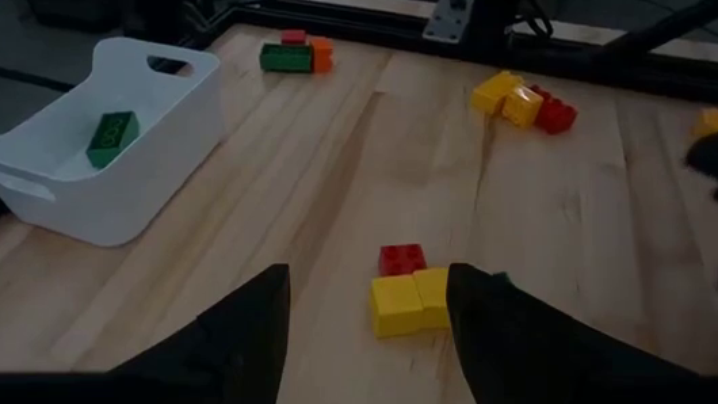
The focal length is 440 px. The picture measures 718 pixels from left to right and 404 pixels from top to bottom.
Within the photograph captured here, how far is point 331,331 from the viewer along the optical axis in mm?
306

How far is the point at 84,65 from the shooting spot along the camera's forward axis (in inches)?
88.41

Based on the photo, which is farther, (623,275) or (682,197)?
(682,197)

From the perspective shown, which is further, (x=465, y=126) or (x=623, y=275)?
(x=465, y=126)

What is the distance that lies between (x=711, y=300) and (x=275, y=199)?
35.7cm

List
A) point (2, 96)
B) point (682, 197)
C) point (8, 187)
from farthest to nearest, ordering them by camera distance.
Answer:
point (2, 96), point (682, 197), point (8, 187)

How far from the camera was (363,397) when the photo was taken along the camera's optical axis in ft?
0.901

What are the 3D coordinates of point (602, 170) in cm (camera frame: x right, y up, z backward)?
(24.4, 3.2, -45.4)

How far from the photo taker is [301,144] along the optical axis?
1.502 feet

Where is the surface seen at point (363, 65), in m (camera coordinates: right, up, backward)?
(0.005, 0.180, -0.586)

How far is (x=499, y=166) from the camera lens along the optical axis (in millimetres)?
449

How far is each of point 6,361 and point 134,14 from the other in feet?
8.538

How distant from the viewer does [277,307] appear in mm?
88

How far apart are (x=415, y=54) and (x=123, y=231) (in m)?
0.444

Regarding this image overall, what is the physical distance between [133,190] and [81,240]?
0.069 m

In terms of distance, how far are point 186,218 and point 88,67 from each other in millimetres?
2373

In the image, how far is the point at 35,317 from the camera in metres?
0.297

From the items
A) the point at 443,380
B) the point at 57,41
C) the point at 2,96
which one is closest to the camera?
the point at 443,380

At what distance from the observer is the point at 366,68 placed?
22.84 inches

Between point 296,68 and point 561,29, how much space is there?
1.351 ft

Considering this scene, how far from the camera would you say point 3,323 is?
293 mm

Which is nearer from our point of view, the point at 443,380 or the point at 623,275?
the point at 443,380

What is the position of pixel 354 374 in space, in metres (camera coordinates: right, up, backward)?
(-0.003, -0.113, -0.284)
